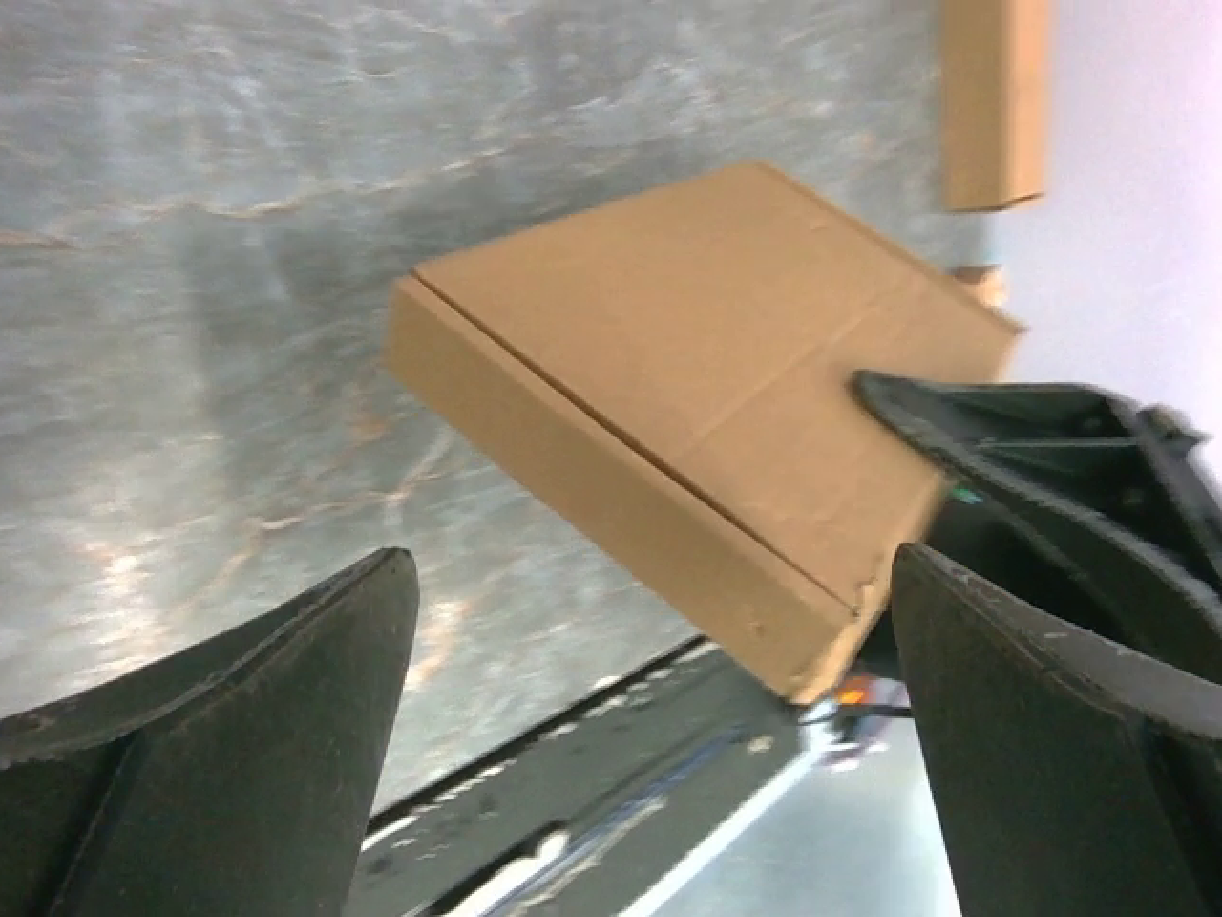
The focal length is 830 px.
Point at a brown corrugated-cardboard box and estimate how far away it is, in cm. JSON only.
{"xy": [632, 342], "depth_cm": 21.5}
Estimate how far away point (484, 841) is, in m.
0.33
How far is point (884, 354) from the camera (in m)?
0.26
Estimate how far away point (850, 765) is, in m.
0.60
